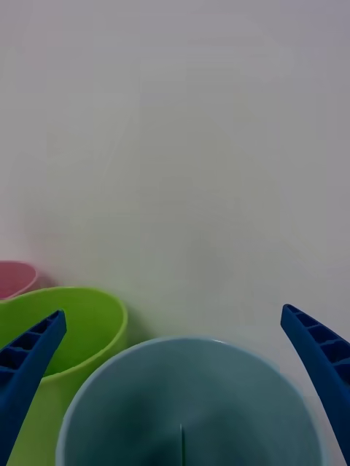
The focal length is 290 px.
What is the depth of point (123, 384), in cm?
24.6
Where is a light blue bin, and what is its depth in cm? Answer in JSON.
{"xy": [164, 402], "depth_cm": 26.9}
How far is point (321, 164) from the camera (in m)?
0.21
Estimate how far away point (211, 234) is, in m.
0.28
